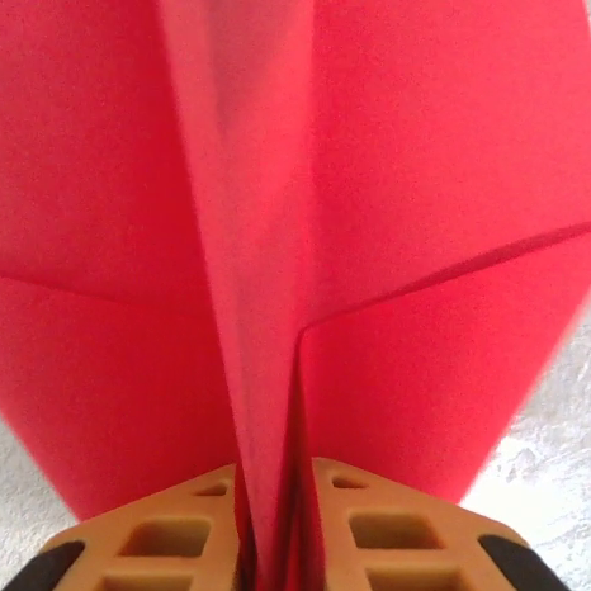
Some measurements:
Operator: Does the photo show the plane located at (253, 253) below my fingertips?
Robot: no
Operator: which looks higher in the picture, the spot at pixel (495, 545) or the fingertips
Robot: the fingertips
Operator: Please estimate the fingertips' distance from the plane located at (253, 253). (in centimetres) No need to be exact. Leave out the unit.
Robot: 4
